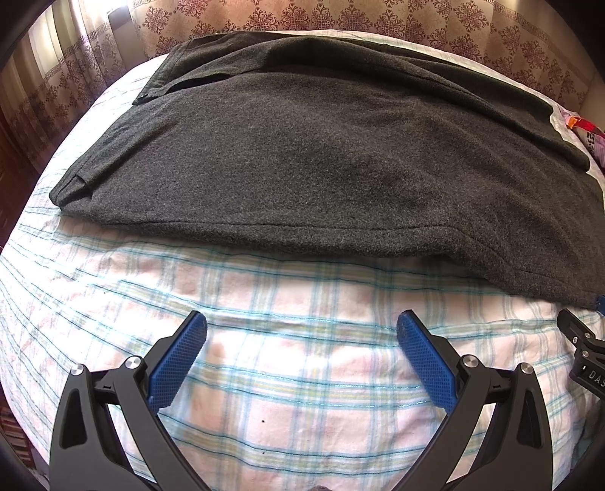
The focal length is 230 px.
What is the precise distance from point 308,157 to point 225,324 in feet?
0.394

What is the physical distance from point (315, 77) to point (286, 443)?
0.301 meters

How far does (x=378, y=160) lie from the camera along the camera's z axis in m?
0.132

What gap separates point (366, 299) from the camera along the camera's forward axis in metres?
0.123

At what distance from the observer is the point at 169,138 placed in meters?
0.174

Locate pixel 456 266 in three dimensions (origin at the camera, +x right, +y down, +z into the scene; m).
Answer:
(0.100, 0.012, 0.127)

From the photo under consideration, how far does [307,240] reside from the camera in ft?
0.404

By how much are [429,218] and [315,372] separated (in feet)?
0.320

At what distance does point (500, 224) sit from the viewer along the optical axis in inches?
4.56

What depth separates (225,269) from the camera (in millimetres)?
135

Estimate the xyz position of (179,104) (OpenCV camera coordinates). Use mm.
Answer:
(-131, -155, 191)

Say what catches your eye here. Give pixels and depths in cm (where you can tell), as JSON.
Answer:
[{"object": "pale plaid sheet", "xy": [264, 377], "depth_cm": 10.4}, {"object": "patterned curtain", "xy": [340, 16]}]

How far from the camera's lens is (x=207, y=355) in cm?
11.0

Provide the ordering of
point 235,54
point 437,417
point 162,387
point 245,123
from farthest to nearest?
point 235,54, point 245,123, point 437,417, point 162,387

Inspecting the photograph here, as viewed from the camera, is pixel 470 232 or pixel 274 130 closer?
pixel 470 232

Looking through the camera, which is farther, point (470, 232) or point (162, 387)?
point (470, 232)

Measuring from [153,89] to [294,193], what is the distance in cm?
33.5

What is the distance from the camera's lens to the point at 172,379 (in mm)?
71
